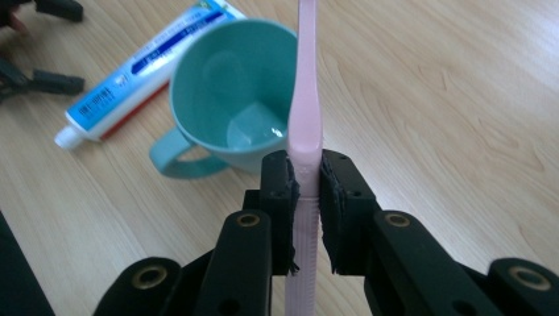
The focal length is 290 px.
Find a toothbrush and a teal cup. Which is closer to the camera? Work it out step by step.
Toothbrush: at (305, 120), depth ≈ 9.7 cm
Teal cup: at (234, 75), depth ≈ 21.9 cm
Comparison: 9.7 < 21.9
Closer to the camera: toothbrush
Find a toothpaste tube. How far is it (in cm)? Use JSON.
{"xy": [102, 111], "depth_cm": 25.2}
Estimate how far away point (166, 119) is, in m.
0.278
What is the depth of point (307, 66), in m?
0.106
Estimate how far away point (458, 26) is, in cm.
27.0
